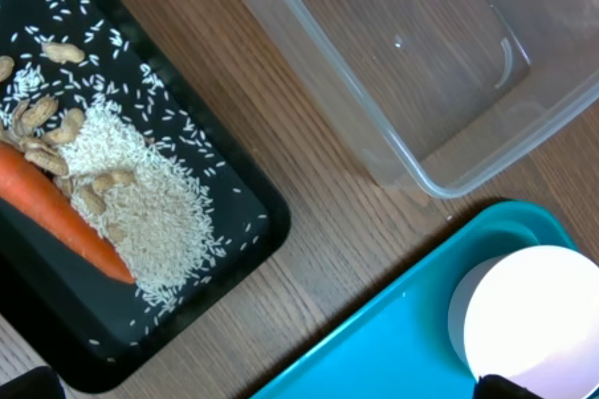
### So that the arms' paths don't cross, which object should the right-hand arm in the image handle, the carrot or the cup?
the cup

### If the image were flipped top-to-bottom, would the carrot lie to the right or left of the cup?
left

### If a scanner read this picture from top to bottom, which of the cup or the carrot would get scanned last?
the cup

